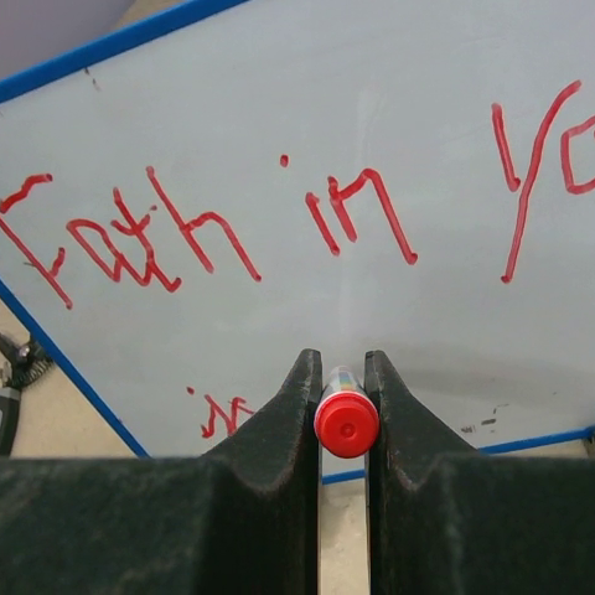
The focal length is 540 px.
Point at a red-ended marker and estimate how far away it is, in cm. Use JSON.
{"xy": [346, 412], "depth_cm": 9.0}
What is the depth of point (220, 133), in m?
0.168
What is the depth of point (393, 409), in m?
0.100
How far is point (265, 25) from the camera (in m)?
0.150
